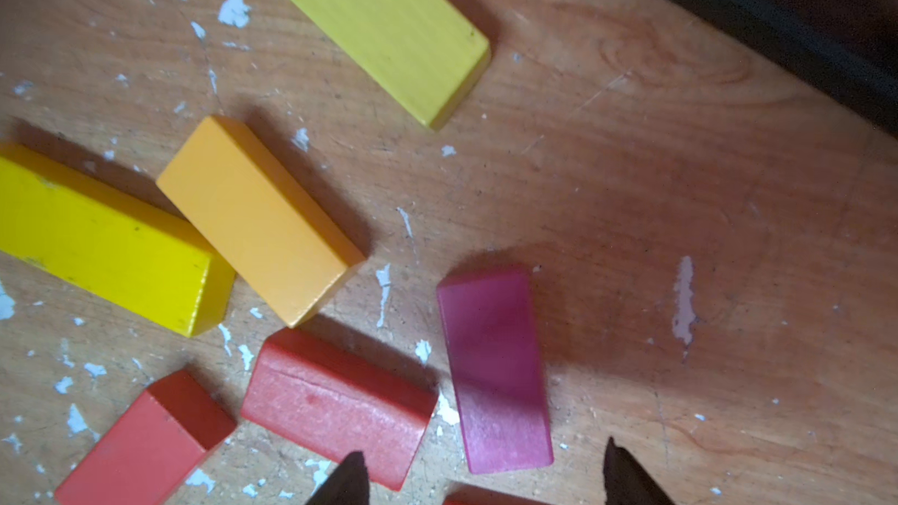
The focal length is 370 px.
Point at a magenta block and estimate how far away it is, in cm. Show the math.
Pixel: (493, 365)
Edges: (480, 269), (510, 471)
Size in pixels = √((510 − 480)² + (471 − 269)²) = 204 px
Real size ≈ 6.2 cm
Distance = focal length × real size ÷ size in pixels = 370 × 6.2 ÷ 204 = 11.2 cm
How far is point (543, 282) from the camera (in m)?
0.127
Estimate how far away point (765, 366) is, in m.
0.125
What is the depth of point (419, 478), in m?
0.141
